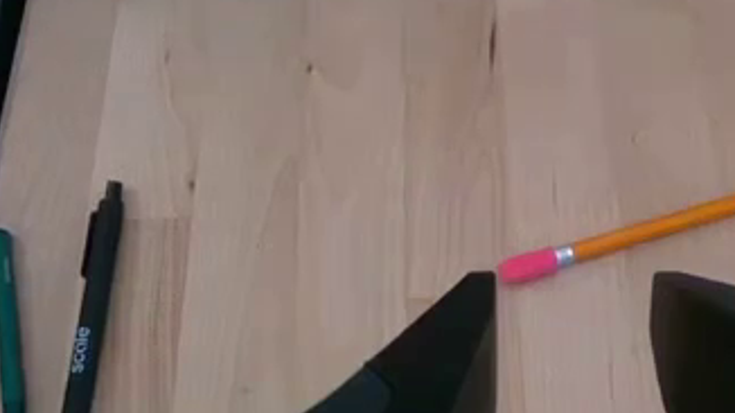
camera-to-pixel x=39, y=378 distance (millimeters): 329
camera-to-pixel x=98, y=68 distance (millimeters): 381
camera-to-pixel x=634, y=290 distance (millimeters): 296
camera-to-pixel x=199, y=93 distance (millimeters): 366
